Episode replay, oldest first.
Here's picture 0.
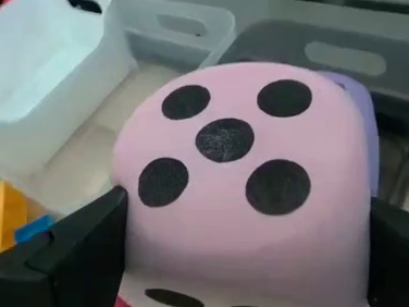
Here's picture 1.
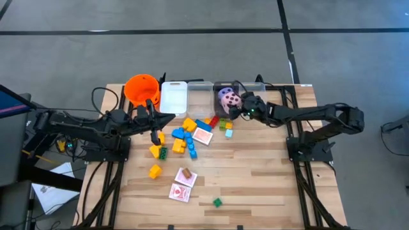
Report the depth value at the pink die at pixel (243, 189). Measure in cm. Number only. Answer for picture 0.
8.3
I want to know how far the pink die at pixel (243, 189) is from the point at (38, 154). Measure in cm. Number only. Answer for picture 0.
28.7
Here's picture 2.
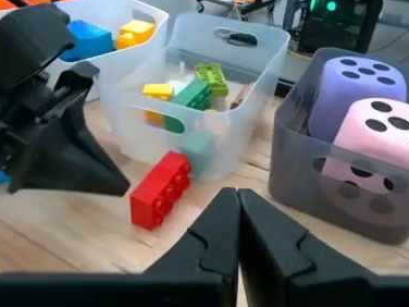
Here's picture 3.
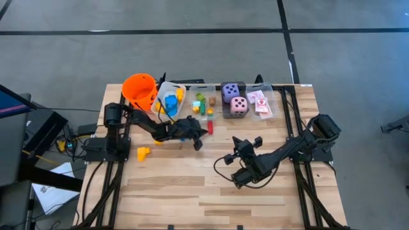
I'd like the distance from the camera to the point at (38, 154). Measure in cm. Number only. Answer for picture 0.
32.1
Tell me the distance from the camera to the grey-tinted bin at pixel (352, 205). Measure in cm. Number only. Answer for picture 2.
28.4
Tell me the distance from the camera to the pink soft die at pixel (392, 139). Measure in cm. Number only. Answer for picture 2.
26.1
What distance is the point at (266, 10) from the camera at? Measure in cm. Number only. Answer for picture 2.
347.8
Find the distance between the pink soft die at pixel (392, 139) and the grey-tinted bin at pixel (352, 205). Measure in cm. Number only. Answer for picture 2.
6.0
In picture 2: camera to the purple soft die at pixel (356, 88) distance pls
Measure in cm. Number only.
32.9
